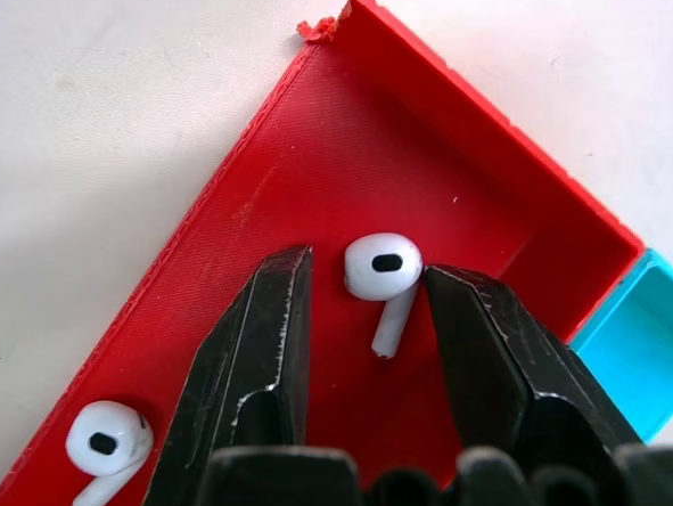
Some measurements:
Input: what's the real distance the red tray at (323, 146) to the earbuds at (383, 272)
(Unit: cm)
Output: 3.1 centimetres.
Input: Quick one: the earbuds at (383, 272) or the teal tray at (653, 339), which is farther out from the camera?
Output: The teal tray.
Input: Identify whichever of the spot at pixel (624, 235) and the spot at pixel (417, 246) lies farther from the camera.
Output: The spot at pixel (417, 246).
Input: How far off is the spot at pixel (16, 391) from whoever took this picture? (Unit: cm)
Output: 10.0 centimetres.
